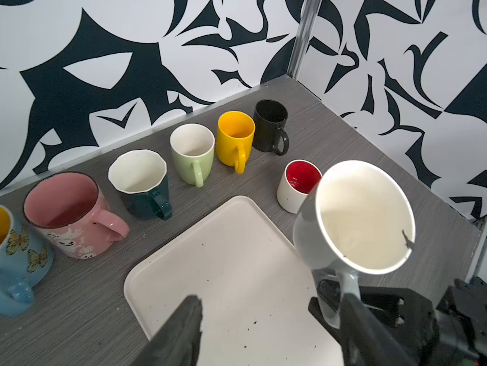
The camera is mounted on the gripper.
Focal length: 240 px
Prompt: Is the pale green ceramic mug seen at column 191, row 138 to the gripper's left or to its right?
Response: left

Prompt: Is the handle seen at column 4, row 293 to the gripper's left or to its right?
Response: left

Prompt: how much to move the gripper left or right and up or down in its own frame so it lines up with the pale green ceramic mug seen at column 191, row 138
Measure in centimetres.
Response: 15.1 cm left; 7.6 cm down

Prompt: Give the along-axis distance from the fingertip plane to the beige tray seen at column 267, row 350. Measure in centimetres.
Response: 16.1 cm

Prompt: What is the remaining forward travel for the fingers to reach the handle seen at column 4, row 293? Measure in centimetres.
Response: 13.8 cm

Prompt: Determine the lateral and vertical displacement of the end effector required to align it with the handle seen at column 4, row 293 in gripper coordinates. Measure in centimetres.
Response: 31.2 cm left; 16.3 cm down

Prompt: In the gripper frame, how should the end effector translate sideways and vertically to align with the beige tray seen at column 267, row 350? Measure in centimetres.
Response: 0.2 cm right; 32.1 cm down

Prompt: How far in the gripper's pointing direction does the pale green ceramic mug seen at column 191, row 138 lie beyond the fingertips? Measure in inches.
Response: 16.1 in

